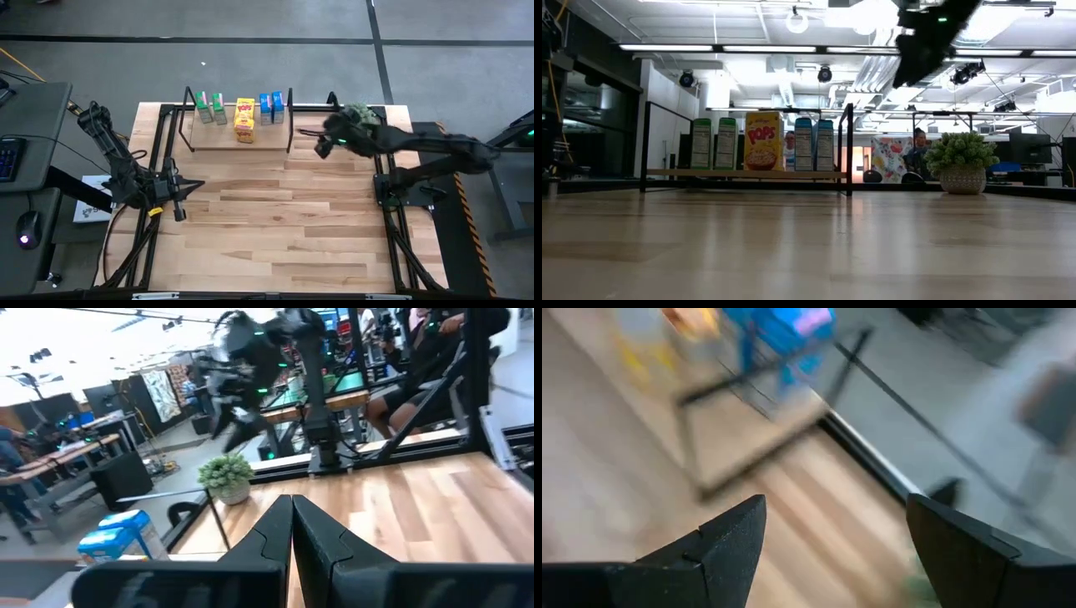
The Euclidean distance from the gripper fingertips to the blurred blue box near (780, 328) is 19 cm.
